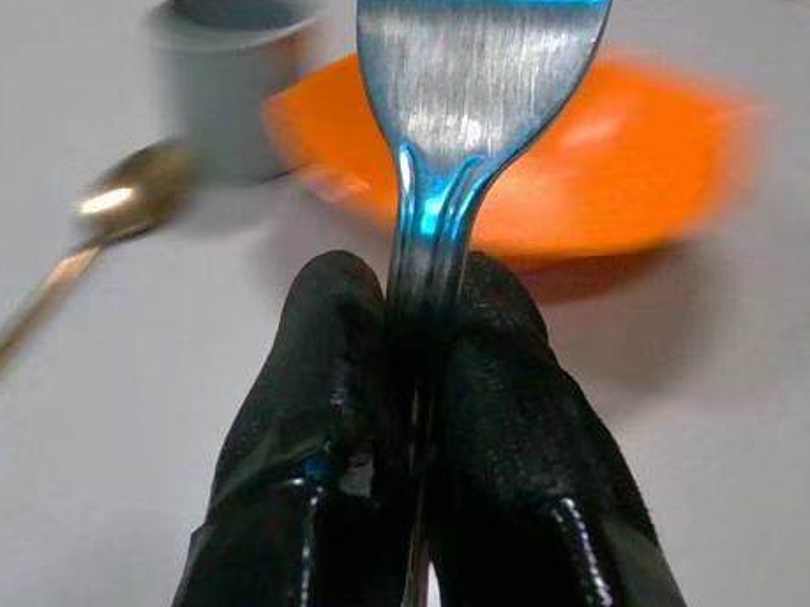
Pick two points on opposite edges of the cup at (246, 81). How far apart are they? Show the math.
Physical span: about 6.1 cm
Edge pixels: (168, 81), (295, 81)
Span in pixels = 295 - 168 = 127 px
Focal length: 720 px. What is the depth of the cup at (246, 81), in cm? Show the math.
Depth = focal length * physical span / span in pixels = 720 * 6.1 / 127 = 34.6 cm
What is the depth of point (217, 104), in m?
0.337
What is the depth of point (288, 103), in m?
0.338
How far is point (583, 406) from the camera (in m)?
0.067
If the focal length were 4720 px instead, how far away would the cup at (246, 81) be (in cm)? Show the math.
Depth = focal length * physical span / span in pixels = 4720 * 6.1 / 127 = 226.7 cm
